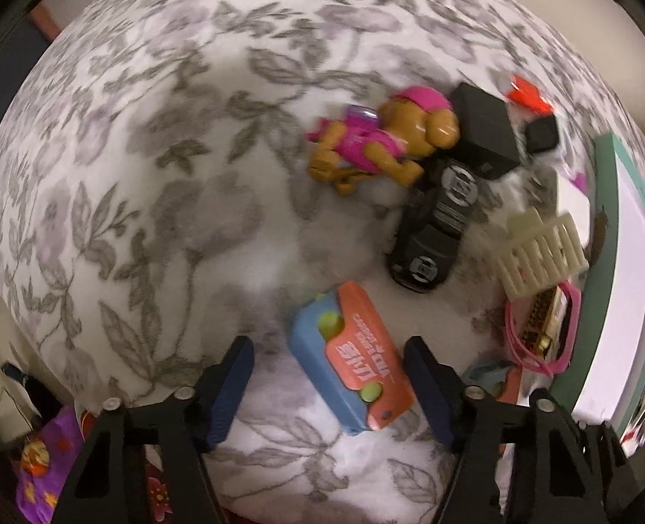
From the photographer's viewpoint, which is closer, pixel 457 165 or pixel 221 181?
pixel 457 165

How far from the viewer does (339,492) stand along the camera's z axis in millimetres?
118

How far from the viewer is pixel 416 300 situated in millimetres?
130

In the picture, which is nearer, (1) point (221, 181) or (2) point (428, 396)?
(2) point (428, 396)

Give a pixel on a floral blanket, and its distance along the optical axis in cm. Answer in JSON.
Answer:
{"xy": [154, 169], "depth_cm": 13.0}

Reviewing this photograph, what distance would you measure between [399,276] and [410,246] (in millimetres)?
16

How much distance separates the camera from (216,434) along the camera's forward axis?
64mm

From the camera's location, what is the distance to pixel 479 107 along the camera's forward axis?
0.364 ft

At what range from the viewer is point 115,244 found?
0.413 ft

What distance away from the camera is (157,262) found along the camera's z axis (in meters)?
0.126

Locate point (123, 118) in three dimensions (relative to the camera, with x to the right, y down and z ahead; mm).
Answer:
(-146, -107, 131)

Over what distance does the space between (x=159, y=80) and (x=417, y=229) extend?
0.670 ft

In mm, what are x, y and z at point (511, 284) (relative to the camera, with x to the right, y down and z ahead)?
(95, 10, 109)

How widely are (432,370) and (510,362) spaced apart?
80 mm

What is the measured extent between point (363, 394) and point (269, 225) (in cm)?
9.1

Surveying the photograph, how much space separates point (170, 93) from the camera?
0.438ft

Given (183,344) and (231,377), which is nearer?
(231,377)

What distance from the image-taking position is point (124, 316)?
0.406 ft

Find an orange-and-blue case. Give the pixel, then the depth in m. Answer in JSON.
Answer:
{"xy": [349, 360], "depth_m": 0.107}
